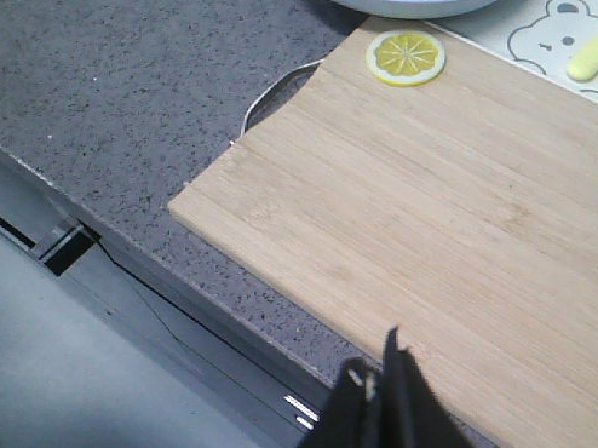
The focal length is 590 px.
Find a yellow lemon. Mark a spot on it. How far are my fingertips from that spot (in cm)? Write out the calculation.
Where the fingertips would meet: at (384, 402), depth ≈ 11.7 cm
Yellow lemon: at (403, 56), depth ≈ 44.2 cm
Ahead = object depth − fingertip depth = 44.2 − 11.7 = 32.5 cm
Right of the fingertips ≈ 2.3 cm
Down from the fingertips ≈ -16.7 cm
Total distance = √(ahead² + right² + down²) = √(32.5² + 2.3² + (-16.7)²) = 36.6 cm
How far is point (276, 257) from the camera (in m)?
0.362
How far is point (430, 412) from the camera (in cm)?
9.0
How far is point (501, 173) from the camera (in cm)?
39.1
